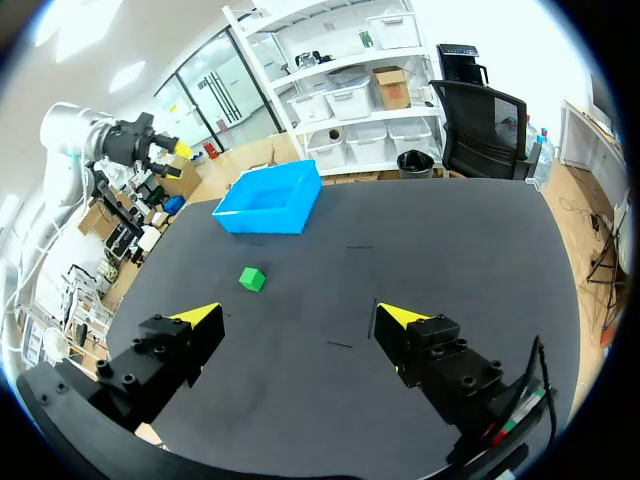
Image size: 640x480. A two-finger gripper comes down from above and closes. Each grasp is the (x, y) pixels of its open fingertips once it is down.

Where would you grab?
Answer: [[247, 294], [260, 269]]

